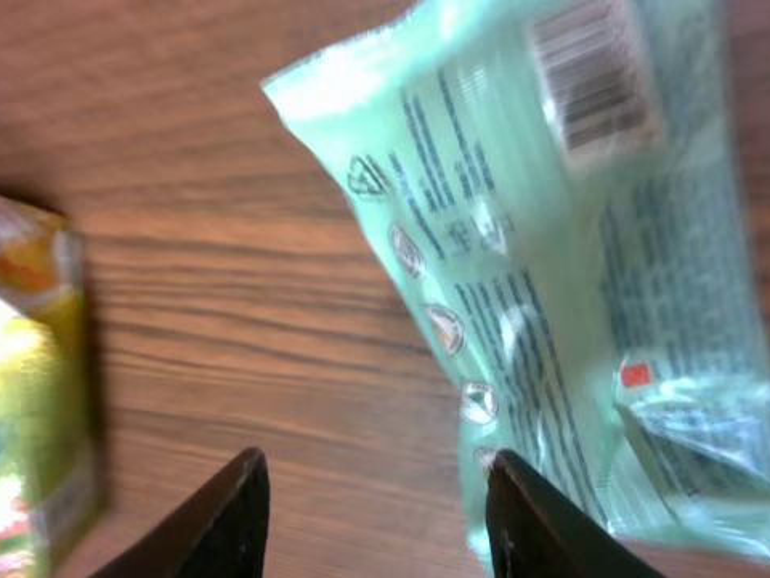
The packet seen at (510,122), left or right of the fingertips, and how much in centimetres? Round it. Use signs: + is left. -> -3
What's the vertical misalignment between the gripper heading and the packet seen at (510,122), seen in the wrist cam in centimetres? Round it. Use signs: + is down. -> -6
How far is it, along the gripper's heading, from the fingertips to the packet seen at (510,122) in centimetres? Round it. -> 4
